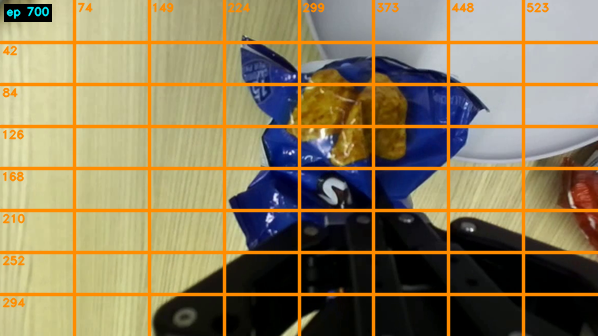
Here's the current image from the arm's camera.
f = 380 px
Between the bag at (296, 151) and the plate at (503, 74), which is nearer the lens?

bag

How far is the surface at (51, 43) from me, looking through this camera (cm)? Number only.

24.1

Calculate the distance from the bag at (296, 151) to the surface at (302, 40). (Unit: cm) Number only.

11.6

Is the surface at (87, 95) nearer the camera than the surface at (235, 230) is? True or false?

true

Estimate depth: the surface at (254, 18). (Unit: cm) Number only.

23.5

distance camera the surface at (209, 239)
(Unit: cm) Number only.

29.6

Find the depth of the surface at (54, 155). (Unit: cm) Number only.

27.0

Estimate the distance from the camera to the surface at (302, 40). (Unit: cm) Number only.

24.0

